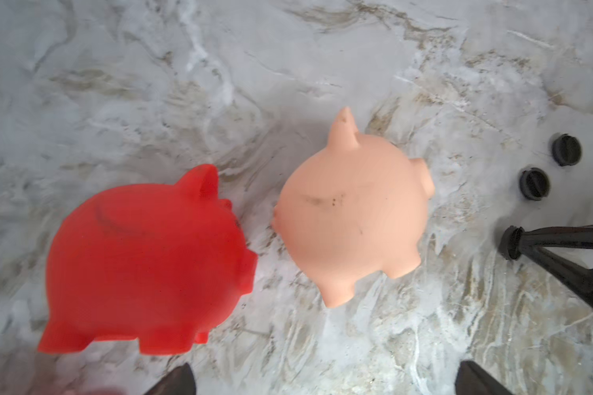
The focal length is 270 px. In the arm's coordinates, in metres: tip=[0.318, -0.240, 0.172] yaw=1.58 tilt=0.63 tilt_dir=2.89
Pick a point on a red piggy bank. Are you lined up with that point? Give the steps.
Red piggy bank: pixel (151, 261)
Going straight down, the gripper lands at: (296, 308)
Gap right in the image ≈ -0.085 m
Gap up in the image ≈ 0.040 m
Image right, in the arm's axes = (cos(yaw), sin(yaw)) = (cos(1.58), sin(1.58)) = (-0.009, 1.000)
Image up, in the arm's axes = (-sin(yaw), cos(yaw)) = (-1.000, -0.009)
Move = gap right × image right + gap up × image up = -0.085 × (-0.009, 1.000) + 0.040 × (-1.000, -0.009) = (-0.039, -0.085) m
New position = tip + move = (0.318, -0.240) + (-0.039, -0.085) = (0.279, -0.325) m
Length of the move = √((-0.039)² + (-0.085)²) = 0.094 m
Lined up (within 0.02 m)? 0.094 ≥ 0.02, so no
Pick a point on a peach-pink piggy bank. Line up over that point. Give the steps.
Peach-pink piggy bank: pixel (349, 222)
Going straight down, the gripper lands at: (296, 308)
Gap right in the image ≈ 0.026 m
Gap up in the image ≈ 0.062 m
Image right, in the arm's axes = (cos(yaw), sin(yaw)) = (cos(1.58), sin(1.58)) = (-0.009, 1.000)
Image up, in the arm's axes = (-sin(yaw), cos(yaw)) = (-1.000, -0.009)
Move = gap right × image right + gap up × image up = 0.026 × (-0.009, 1.000) + 0.062 × (-1.000, -0.009) = (-0.062, 0.025) m
New position = tip + move = (0.318, -0.240) + (-0.062, 0.025) = (0.256, -0.215) m
Length of the move = √((-0.062)² + 0.025²) = 0.067 m
Lined up already (within 0.02 m)? 0.067 ≥ 0.02, so no
